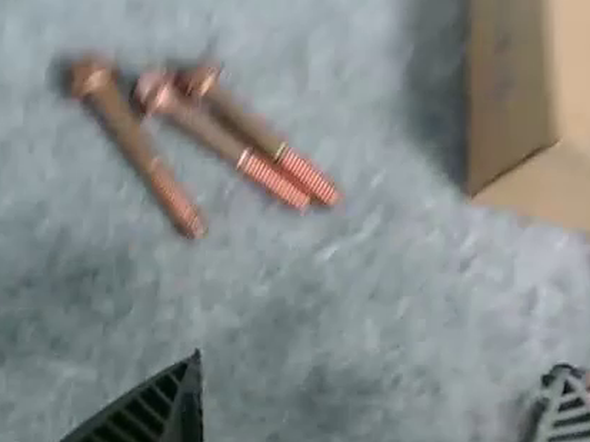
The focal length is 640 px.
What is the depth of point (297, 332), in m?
0.226
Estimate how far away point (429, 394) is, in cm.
23.1
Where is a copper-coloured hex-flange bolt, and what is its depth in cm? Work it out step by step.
Pixel: (196, 80)
Opposite edges: (189, 68), (339, 192)
Size in the image = sqrt((339 - 189)**2 + (192 - 68)**2) = 195 px
Physical size ~ 7.2 cm
Distance from the camera = focal length * physical size / size in the image = 640 * 7.2 / 195 = 23.6 cm
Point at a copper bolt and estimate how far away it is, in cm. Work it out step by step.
Pixel: (155, 90)
Opposite edges: (140, 77), (281, 200)
Size in the image = sqrt((281 - 140)**2 + (200 - 77)**2) = 187 px
Physical size ~ 6.7 cm
Distance from the camera = focal length * physical size / size in the image = 640 * 6.7 / 187 = 22.9 cm
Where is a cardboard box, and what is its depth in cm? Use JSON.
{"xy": [583, 36], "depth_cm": 32.0}
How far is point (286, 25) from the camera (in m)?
0.274
